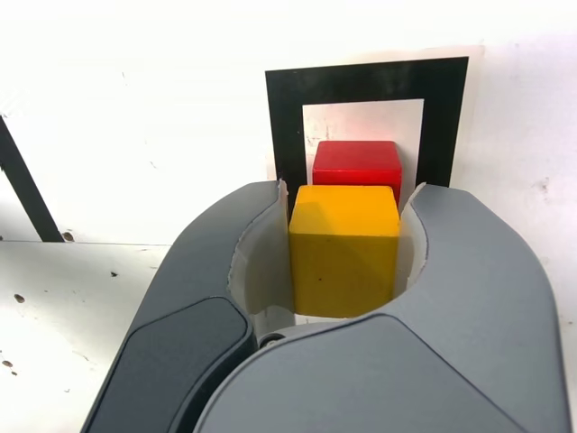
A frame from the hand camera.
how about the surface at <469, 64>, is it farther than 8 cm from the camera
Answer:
Yes.
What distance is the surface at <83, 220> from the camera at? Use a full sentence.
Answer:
The surface at <83, 220> sits 25.1 cm from the camera.
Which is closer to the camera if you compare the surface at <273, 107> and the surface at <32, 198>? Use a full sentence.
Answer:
Between the surface at <273, 107> and the surface at <32, 198>, the one that comes first in depth is the surface at <273, 107>.
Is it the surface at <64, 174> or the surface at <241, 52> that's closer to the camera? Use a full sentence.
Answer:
For the surface at <64, 174> versus the surface at <241, 52>, closer to the camera is the surface at <241, 52>.
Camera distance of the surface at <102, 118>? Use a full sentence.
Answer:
The z-distance from the camera to the surface at <102, 118> is 20.8 cm.
